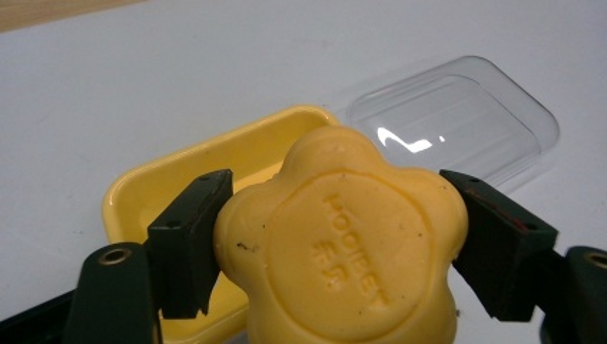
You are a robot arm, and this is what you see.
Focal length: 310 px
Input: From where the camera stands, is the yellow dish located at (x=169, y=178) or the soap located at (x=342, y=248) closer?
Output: The soap
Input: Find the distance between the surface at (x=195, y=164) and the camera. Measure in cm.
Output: Roughly 16.6 centimeters
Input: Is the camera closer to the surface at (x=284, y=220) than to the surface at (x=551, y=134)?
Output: Yep
